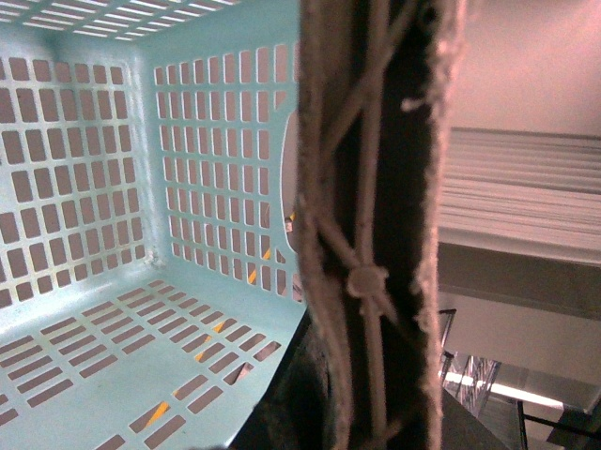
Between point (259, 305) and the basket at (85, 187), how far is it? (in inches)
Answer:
6 inches
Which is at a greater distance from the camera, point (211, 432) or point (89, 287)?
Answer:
point (89, 287)
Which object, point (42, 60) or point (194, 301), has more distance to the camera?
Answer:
point (194, 301)
